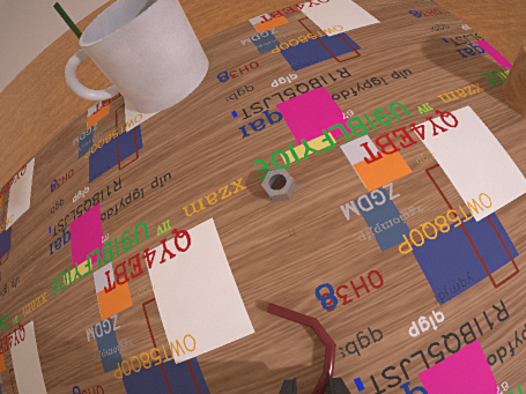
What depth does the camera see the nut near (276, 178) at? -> 6.7 inches
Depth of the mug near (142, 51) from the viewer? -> 6.2 inches
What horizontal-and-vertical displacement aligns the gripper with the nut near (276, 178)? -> 0.6 inches left and 3.5 inches up
